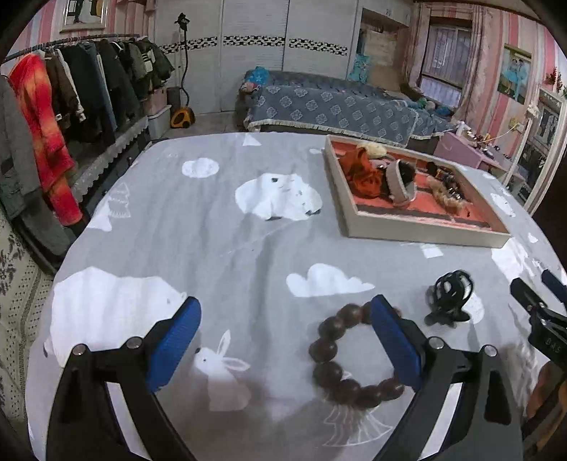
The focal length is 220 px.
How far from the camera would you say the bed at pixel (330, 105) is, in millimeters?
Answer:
1338 mm.
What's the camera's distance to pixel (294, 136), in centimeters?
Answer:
43.9 cm.
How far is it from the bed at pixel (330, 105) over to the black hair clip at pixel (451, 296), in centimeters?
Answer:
151.0 cm.
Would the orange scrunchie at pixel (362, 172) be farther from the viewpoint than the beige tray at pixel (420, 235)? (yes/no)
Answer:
Yes.
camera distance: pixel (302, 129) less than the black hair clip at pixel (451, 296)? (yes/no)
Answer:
No.
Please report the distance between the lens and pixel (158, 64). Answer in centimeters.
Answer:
145.1 cm.
